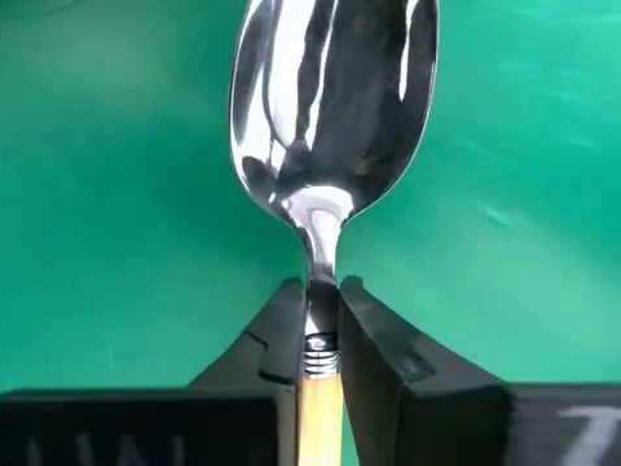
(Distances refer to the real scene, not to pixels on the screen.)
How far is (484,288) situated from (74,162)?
0.126 metres

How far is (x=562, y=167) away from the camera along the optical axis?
4.90 inches

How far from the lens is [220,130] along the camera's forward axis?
10.9 centimetres

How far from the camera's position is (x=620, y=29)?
113mm

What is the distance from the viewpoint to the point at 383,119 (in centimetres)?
9.8

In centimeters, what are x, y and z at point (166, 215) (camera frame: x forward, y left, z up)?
(11.5, 4.0, 0.5)

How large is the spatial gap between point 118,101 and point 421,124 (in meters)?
0.075

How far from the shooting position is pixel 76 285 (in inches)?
4.70

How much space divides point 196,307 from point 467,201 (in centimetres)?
8.7

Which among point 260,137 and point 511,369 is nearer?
point 260,137

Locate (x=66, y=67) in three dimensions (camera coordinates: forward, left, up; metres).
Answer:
(0.100, 0.060, 0.041)

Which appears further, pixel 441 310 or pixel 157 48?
pixel 441 310

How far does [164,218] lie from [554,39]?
0.114m

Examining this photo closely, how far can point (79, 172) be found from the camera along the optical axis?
10.9 centimetres

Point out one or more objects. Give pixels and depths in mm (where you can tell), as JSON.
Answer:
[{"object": "spoon", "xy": [329, 89], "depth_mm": 95}, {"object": "tan handle", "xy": [318, 401]}]

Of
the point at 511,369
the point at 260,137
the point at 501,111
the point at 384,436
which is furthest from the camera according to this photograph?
the point at 511,369

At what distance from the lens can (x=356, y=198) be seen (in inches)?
4.06

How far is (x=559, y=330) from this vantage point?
14.5 centimetres
